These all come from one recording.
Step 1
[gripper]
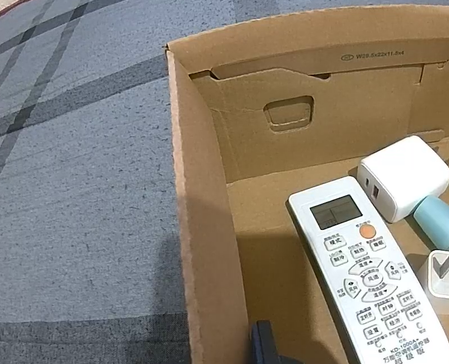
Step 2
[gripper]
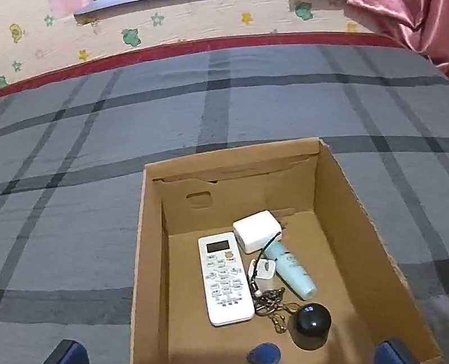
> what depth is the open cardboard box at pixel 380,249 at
~0.27 metres
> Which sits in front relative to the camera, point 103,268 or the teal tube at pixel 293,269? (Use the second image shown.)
The teal tube at pixel 293,269
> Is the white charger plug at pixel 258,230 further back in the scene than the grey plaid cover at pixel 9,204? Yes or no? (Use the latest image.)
No
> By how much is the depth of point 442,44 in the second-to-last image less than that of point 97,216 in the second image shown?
0.34 metres
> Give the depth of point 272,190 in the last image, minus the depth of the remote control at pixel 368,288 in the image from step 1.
0.28 metres
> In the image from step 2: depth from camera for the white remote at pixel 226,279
~0.36 metres
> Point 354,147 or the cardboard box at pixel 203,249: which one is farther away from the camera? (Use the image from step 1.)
Point 354,147
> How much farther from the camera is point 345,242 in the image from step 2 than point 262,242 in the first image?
0.15 metres
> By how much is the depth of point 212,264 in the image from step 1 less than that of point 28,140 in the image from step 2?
0.65 metres
